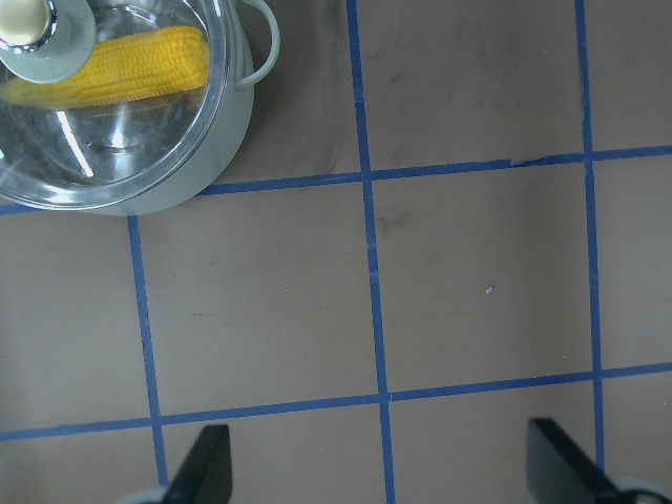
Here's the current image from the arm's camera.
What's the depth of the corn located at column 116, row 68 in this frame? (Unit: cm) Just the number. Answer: 39.6
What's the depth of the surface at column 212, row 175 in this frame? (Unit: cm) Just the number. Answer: 44.1
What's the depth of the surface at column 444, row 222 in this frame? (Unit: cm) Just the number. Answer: 51.2
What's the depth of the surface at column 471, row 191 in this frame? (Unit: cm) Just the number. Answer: 51.0
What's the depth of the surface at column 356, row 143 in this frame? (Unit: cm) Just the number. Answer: 50.0
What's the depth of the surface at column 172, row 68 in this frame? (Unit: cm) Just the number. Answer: 39.8
